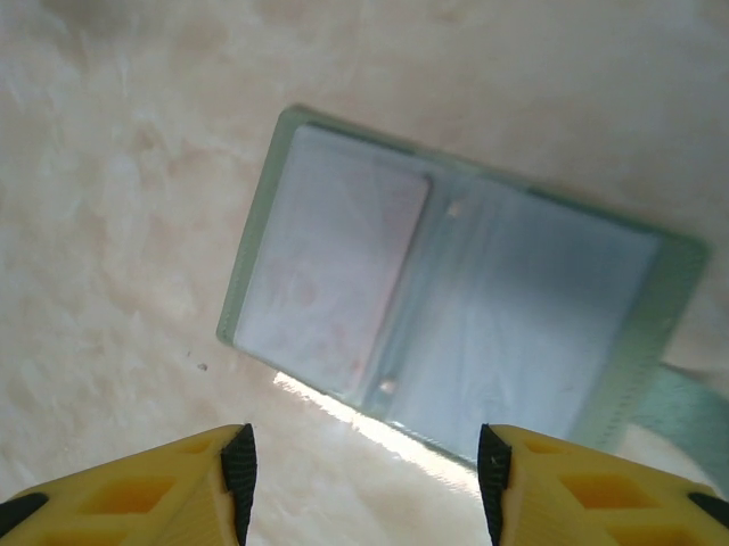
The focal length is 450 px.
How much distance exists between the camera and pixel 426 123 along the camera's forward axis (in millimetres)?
166

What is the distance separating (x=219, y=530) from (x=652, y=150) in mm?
159

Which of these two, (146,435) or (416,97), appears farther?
(146,435)

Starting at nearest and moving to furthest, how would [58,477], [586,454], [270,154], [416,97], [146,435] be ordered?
[586,454] → [416,97] → [270,154] → [146,435] → [58,477]

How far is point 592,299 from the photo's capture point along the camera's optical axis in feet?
0.480

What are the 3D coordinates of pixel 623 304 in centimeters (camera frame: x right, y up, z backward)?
(8.4, -0.9, -14.3)

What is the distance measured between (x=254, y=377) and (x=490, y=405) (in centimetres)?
10.2

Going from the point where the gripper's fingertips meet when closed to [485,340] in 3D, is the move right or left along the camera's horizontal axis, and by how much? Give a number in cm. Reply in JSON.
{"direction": "right", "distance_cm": 4.2}

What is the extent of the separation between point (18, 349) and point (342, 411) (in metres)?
0.197

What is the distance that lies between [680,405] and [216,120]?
207 millimetres

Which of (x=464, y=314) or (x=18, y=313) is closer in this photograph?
(x=464, y=314)

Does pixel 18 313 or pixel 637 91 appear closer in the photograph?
pixel 637 91

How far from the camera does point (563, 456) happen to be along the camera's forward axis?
0.242 ft

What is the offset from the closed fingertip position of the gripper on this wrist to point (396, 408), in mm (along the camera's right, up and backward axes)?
(12, -15, -79)

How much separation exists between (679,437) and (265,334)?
153mm

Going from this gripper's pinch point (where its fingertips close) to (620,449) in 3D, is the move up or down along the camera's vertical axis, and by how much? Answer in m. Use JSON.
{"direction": "down", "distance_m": 0.024}

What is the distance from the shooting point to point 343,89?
176 mm

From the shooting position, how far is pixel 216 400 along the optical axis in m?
0.207

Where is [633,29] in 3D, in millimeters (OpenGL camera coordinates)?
(87, 80, -142)

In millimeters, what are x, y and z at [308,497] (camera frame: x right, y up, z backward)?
(-25, -96, -195)

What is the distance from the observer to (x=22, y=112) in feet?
0.775

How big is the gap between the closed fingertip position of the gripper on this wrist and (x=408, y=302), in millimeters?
79

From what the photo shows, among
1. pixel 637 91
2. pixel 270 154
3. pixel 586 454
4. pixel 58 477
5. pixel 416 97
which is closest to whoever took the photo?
pixel 586 454

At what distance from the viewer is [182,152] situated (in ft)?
0.668

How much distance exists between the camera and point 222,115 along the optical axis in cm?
19.5

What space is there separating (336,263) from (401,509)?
0.338 feet

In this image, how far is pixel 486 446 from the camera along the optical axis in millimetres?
87
